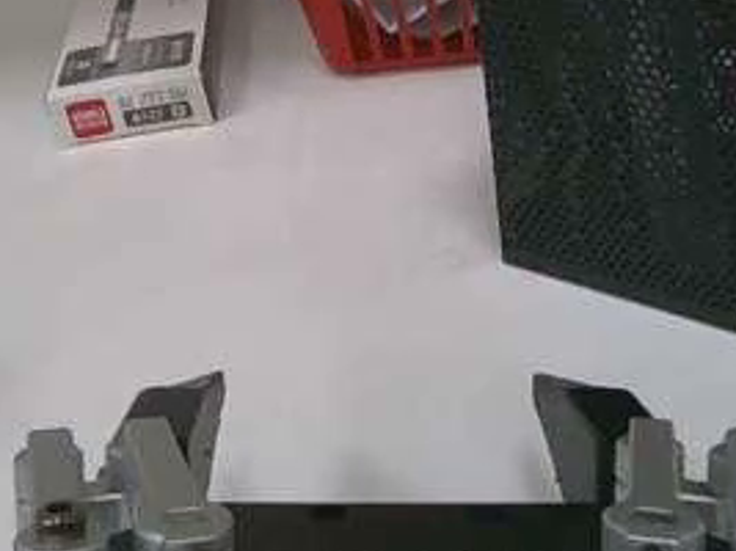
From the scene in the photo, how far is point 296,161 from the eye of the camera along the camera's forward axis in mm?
359

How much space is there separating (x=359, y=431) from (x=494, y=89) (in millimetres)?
90

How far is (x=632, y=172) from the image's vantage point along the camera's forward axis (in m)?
0.259

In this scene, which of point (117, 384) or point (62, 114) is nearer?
point (117, 384)

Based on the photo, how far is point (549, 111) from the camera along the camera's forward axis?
0.859 ft

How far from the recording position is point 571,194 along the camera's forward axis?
27.4 cm

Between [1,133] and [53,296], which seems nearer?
[53,296]

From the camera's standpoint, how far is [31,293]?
0.327 m

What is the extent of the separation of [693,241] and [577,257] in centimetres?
3.4

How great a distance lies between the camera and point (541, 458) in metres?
0.254

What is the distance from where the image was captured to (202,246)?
33.2 centimetres

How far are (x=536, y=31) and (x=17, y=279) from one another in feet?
0.588

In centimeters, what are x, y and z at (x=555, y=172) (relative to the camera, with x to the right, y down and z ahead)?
(4.7, -2.6, 27.2)

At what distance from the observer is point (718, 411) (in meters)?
0.257

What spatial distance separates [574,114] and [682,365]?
0.067 m

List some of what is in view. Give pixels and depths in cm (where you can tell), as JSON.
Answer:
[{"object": "small box", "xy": [141, 31], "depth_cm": 40.0}, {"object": "black mesh pen holder", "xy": [673, 84]}]

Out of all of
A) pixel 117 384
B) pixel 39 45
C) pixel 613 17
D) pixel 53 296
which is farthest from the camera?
pixel 39 45

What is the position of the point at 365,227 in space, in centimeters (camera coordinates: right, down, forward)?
(-0.1, -1.5, 32.8)
